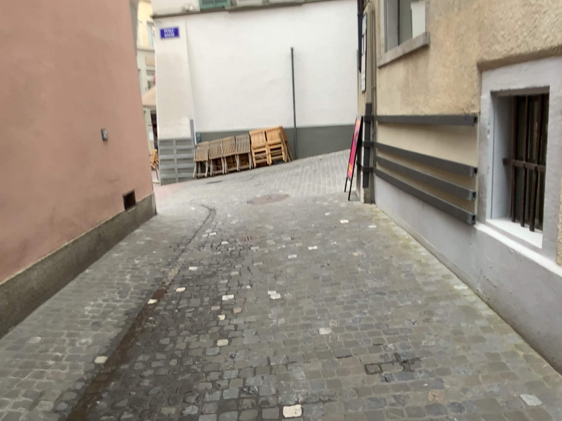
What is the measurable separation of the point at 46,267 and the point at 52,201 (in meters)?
0.59

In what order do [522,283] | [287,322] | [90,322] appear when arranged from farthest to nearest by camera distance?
1. [90,322]
2. [287,322]
3. [522,283]

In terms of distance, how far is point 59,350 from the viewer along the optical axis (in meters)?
3.24

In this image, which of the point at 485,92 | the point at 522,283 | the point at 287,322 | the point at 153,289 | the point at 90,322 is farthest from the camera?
the point at 153,289

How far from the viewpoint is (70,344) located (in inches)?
132

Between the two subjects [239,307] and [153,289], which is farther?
[153,289]

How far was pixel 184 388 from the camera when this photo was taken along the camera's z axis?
2707 millimetres

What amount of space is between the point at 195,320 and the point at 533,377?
7.64 ft

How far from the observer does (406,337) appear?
307 cm

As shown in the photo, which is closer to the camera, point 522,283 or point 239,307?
point 522,283

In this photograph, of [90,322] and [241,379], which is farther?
[90,322]

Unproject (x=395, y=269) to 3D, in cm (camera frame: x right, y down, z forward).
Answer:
(109, 54, 425)

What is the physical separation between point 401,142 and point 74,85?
3.45 m

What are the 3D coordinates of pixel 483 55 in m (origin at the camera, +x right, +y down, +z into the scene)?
(1.38, -1.04, 3.10)

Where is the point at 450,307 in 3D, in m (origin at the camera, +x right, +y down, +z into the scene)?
(1.26, 0.70, 3.38)

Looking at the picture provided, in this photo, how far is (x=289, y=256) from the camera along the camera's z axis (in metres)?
4.78

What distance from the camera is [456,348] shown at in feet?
9.33

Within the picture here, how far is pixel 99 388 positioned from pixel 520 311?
2.57 m

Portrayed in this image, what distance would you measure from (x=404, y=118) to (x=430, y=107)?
0.76 meters

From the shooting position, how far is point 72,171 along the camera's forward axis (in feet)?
14.9

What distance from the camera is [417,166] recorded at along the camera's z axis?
14.9 feet

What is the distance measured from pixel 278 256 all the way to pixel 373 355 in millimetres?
2052

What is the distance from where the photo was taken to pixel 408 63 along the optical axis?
478cm
